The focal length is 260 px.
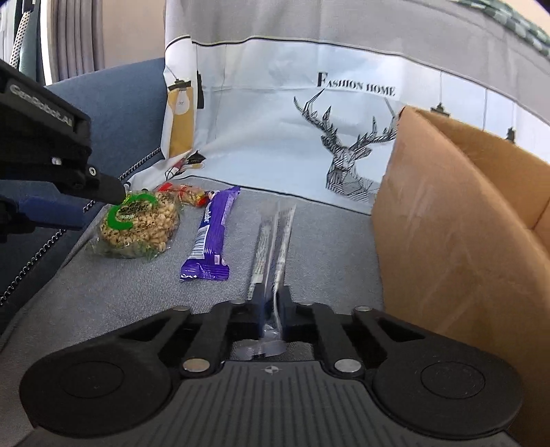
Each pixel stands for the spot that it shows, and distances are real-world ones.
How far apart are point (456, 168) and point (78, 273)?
0.966 ft

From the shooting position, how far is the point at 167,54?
299mm

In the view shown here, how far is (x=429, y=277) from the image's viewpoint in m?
0.124

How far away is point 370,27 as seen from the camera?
0.305m

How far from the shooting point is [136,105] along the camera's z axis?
25.8cm

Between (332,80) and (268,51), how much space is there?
11.6 cm

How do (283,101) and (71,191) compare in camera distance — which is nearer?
(71,191)

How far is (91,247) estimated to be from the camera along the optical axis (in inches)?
8.41

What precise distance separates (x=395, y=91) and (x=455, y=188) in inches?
12.56

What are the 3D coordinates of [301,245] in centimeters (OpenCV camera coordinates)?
(2.7, 1.4, 23.7)

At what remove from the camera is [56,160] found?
0.254 ft

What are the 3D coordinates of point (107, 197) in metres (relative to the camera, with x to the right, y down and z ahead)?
(-0.092, -0.018, 0.121)

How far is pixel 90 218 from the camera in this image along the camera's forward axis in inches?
8.92

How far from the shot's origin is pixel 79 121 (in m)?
0.078

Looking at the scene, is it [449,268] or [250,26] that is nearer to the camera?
[449,268]

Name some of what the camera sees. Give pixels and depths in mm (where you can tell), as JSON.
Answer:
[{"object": "green band", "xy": [139, 220]}, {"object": "hanging cloth", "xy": [309, 113], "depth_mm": 359}]

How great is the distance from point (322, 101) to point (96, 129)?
1.034ft

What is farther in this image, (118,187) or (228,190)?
(228,190)
